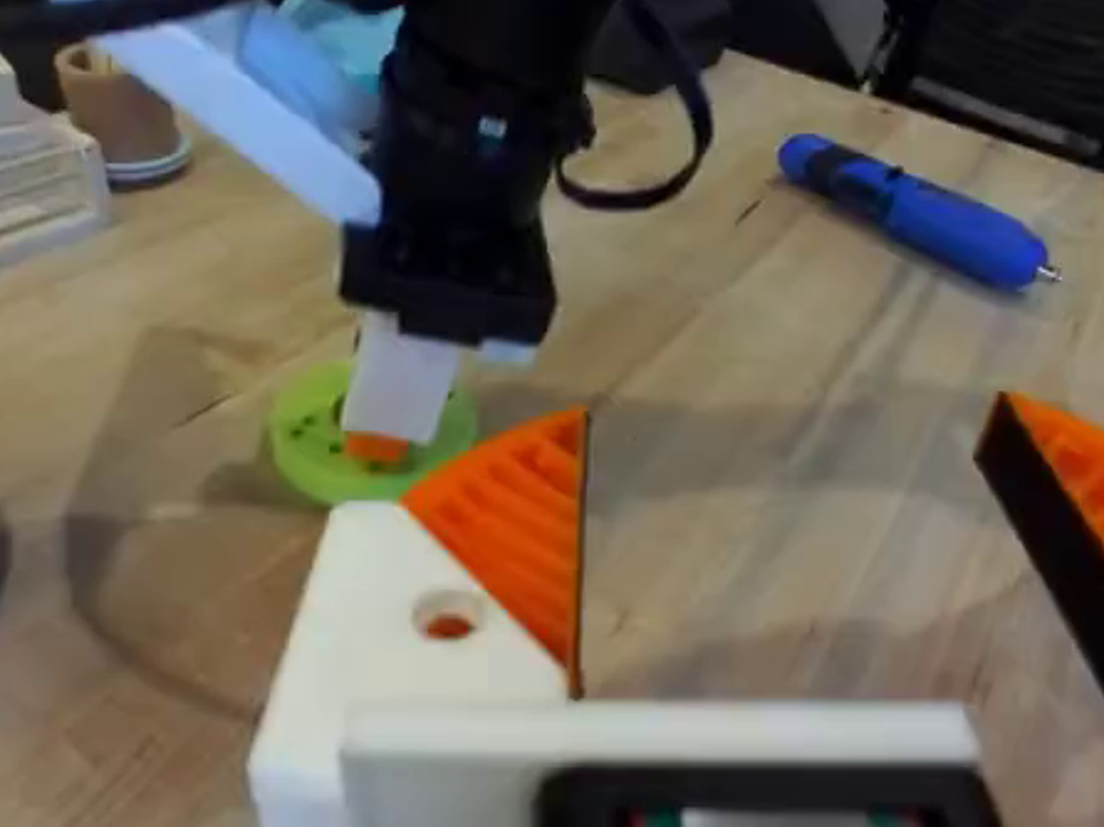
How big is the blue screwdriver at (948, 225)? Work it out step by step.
Physical size ≈ 21.5 cm
Endpoints: (786, 144), (1058, 280)
Apparent size = √((1058 − 786)² + (280 − 144)²) = 304 px
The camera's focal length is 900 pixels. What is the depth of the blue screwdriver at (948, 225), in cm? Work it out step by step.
Distance from the camera = focal length × physical size / apparent size = 900 × 21.5 / 304 = 63.7 cm
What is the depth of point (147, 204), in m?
0.54
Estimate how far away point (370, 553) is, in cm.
12.0
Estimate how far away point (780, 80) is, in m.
0.89
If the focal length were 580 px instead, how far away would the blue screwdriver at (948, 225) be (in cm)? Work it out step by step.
Distance from the camera = focal length × physical size / apparent size = 580 × 21.5 / 304 = 41.0 cm
